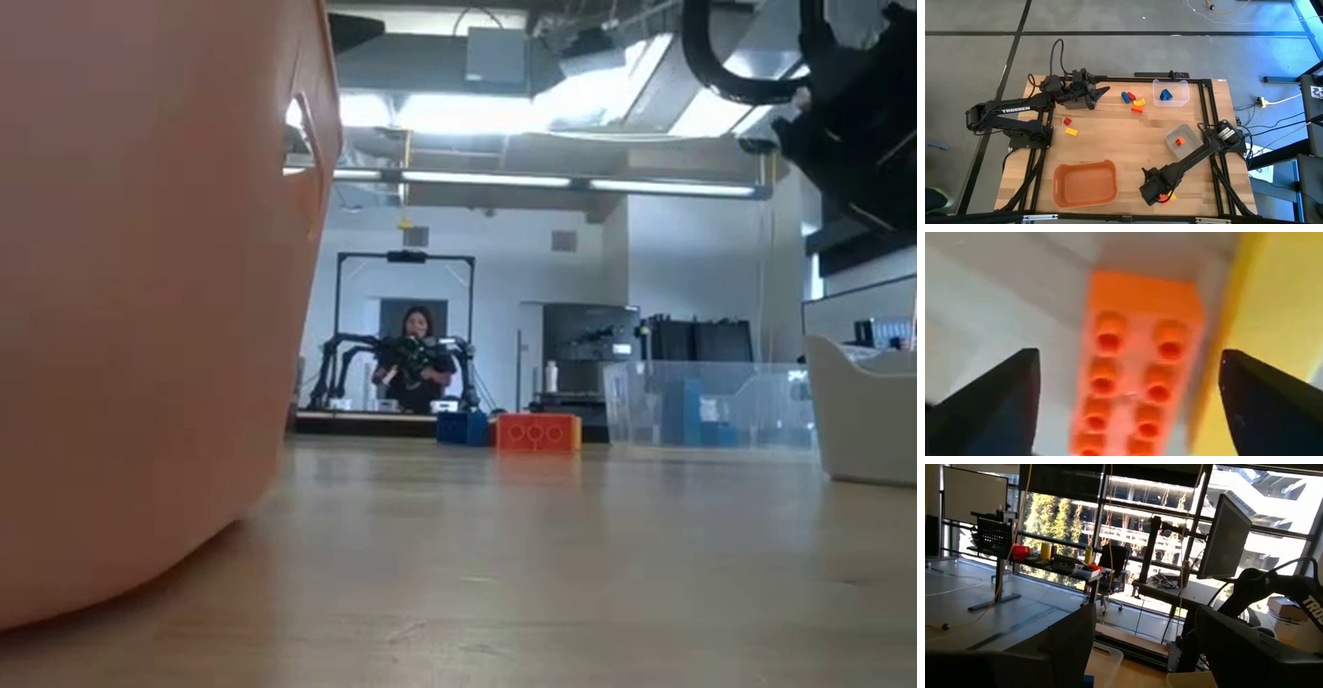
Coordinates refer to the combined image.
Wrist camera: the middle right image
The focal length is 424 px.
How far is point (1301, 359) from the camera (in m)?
0.11
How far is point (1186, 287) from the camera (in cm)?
11.7
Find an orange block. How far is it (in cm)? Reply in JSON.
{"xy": [1133, 384], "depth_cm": 11.4}
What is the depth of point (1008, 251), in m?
0.12
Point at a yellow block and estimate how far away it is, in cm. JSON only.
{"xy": [1280, 325], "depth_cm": 10.7}
